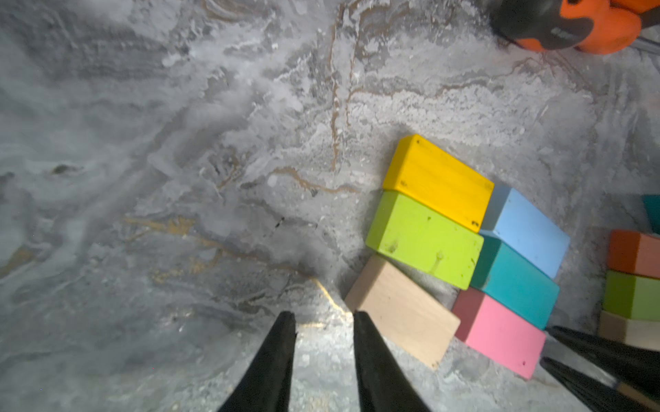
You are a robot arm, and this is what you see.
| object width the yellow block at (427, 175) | 2.8 cm |
